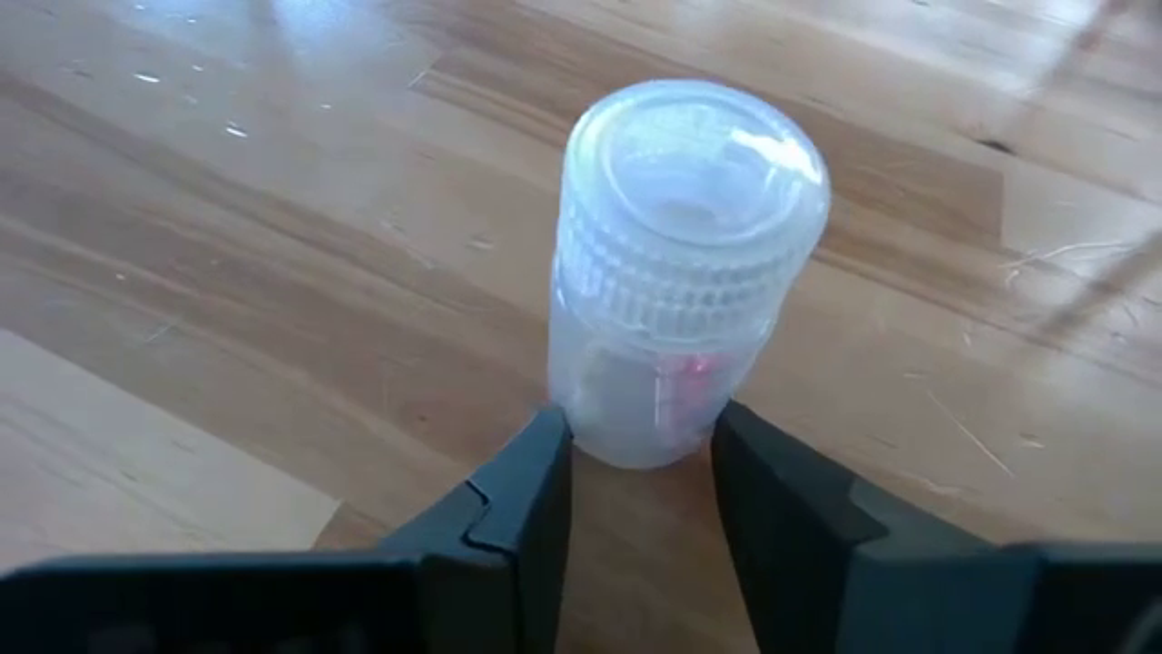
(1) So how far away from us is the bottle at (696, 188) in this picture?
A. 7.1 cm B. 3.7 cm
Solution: A. 7.1 cm
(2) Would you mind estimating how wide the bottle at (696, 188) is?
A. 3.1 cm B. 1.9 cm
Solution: A. 3.1 cm
